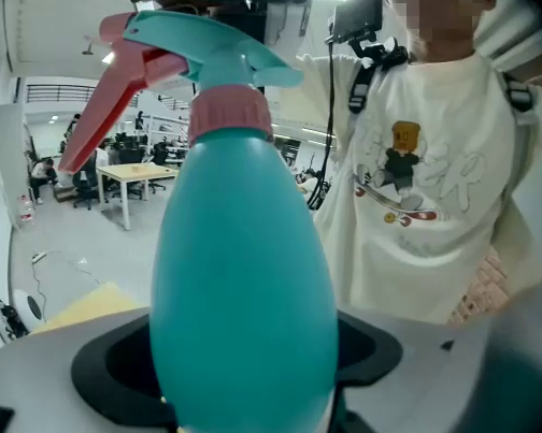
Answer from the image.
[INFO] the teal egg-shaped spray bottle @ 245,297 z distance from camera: 5 cm
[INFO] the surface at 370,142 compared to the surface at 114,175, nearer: the surface at 370,142
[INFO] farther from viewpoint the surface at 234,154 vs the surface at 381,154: the surface at 381,154
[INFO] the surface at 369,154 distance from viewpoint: 24 cm
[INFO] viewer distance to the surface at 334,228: 25 cm
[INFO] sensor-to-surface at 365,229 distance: 21 cm
